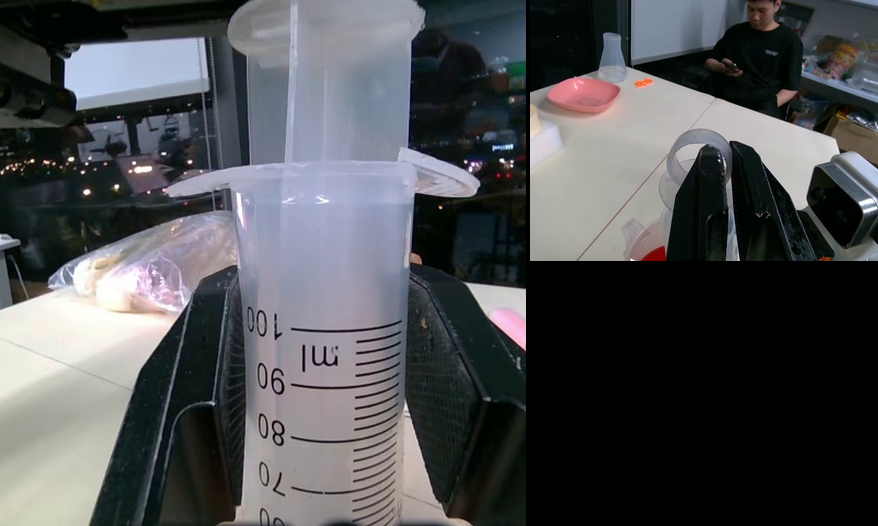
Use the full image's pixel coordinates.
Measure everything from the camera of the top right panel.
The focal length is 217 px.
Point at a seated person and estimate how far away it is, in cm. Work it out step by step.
Position in the image: (761, 55)
Edges: (720, 39), (801, 67)
Size in pixels = √((801 − 720)² + (67 − 39)²) = 86 px
Physical size ≈ 48.1 cm
Depth = focal length × physical size ÷ size in pixels = 217 × 48.1 ÷ 86 = 121.4 cm
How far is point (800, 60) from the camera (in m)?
1.127
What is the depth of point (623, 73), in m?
0.673
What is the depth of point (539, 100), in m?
0.507
